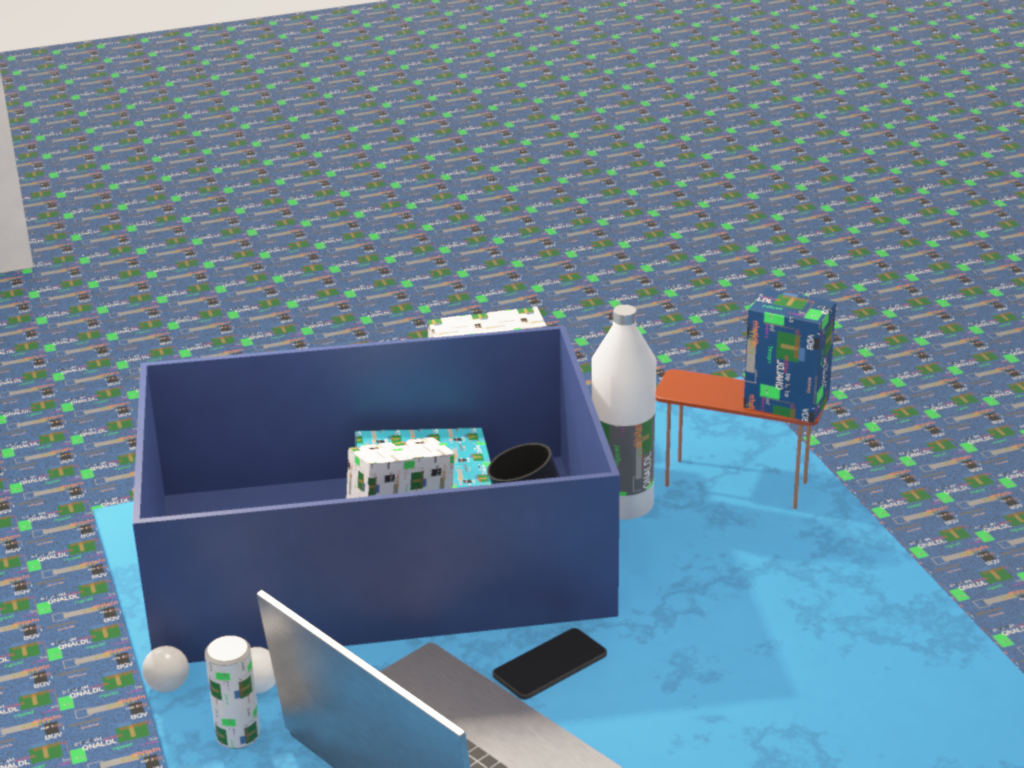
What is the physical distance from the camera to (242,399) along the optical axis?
2613 mm

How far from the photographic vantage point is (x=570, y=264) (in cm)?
503.2

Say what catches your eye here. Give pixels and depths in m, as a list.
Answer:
- ball [165,669]: 2.262 m
- phone [549,663]: 2.315 m

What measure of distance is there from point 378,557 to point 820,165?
3560mm

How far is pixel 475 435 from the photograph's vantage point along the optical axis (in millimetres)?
2645

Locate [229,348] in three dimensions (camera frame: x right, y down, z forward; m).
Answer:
(-0.714, -0.090, 4.661)

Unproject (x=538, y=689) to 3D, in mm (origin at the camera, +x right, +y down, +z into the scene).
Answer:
(33, 377, 2273)

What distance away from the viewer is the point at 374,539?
2.291m

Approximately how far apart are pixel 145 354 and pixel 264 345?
0.298 meters

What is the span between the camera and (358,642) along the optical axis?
2367mm

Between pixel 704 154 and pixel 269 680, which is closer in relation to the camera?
pixel 269 680

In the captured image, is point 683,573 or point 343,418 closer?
point 683,573

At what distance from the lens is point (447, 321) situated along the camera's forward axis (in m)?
2.681

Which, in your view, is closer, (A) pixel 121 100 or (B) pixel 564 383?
(B) pixel 564 383

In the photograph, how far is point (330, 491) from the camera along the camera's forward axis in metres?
2.673

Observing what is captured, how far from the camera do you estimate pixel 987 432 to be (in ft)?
13.913

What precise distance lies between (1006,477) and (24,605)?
6.968 ft

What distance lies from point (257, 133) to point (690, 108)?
140.0cm
